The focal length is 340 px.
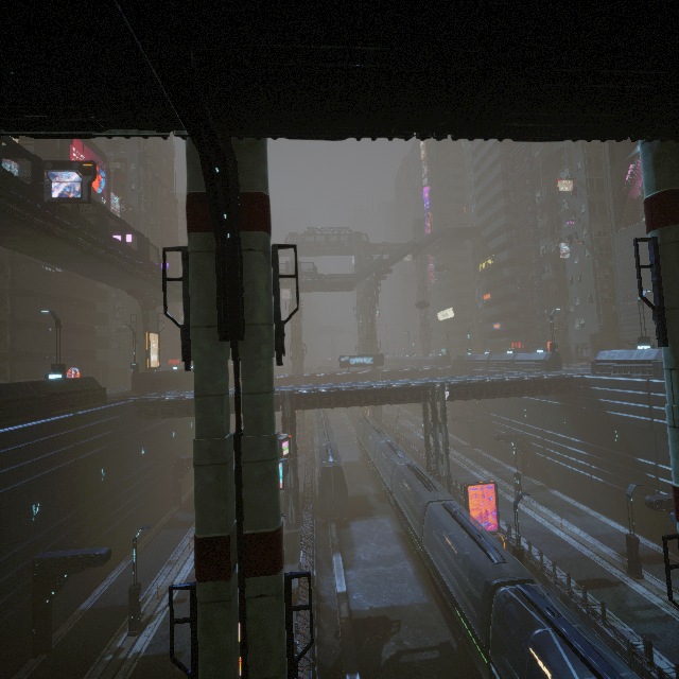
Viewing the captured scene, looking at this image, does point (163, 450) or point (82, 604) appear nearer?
point (82, 604)

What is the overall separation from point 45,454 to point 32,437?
1.50 meters

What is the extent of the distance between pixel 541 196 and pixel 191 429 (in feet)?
201

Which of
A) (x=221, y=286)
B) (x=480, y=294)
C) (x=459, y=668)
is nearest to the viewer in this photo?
(x=221, y=286)

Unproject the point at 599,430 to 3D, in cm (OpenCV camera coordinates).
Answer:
(2243, 781, 2923)

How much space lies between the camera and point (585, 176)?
44.7 meters

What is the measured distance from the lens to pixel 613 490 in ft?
91.5

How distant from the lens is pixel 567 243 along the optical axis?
48.4 m

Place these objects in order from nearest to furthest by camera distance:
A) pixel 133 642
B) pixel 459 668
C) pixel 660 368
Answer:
pixel 459 668, pixel 133 642, pixel 660 368

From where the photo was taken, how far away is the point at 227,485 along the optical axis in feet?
28.8

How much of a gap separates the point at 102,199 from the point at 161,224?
1929 cm

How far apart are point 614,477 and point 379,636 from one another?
22.7 m

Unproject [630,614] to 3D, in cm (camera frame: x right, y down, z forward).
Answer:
(1575, 1489, 1836)

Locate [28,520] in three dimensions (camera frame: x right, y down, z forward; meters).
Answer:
(-16.32, 9.48, 17.80)

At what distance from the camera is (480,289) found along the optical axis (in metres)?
70.4

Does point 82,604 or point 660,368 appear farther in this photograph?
point 660,368

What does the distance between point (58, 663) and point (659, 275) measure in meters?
30.8

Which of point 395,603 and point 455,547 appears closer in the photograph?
point 455,547

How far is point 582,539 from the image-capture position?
84.3 ft

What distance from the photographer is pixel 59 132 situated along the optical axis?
798 cm

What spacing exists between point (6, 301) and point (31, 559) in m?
25.2

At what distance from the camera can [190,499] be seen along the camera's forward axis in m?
37.1

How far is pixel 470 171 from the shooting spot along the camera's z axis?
72125 mm
